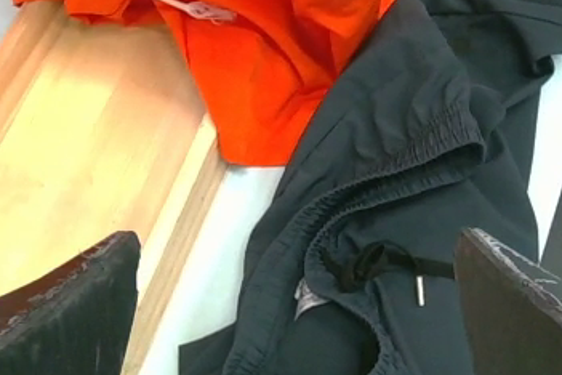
Input: Does moving the waistband at (426, 146) to the image centre require increasing its x-coordinate?
1: no
2: yes
Output: 1
Input: A person stands in front of the camera, facing it. Which of their hands, right or left, is nearer to the dark navy fabric shorts at (426, 197)?
1: left
2: right
Output: 1
